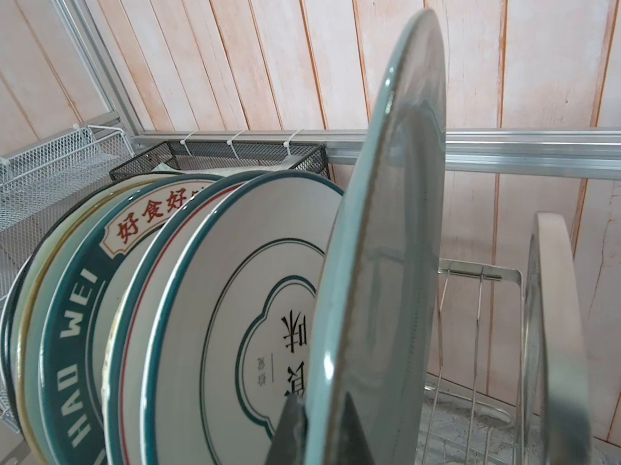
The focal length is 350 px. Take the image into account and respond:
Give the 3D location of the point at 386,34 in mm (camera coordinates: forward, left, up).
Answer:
(352, -78, 194)

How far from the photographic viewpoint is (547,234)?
0.522 ft

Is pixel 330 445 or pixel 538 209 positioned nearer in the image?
pixel 330 445

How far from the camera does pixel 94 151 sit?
541 mm

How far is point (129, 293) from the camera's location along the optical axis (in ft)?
0.475

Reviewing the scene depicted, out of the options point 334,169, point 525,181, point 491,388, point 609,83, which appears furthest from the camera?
point 491,388

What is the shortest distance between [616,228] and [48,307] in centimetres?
45.4

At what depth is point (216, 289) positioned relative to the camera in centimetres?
15.9

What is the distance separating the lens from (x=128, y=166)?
0.544 m

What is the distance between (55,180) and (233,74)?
0.995ft

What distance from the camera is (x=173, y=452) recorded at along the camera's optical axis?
134 millimetres

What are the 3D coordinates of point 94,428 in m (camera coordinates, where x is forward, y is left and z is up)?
(0.180, 0.107, -0.091)

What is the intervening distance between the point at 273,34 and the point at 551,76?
30.5 cm

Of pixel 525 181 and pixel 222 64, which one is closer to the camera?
pixel 525 181

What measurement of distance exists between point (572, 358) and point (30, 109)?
73.2 cm

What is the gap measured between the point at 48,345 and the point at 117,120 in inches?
23.39

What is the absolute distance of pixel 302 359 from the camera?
0.217 metres

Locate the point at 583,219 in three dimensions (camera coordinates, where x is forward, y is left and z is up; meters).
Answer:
(0.343, -0.273, 0.013)

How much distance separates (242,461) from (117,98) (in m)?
0.659

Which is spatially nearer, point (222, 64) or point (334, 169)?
point (334, 169)

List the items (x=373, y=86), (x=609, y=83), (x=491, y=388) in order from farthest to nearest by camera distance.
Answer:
(x=491, y=388) > (x=373, y=86) > (x=609, y=83)

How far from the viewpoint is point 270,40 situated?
429mm

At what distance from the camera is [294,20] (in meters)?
0.399
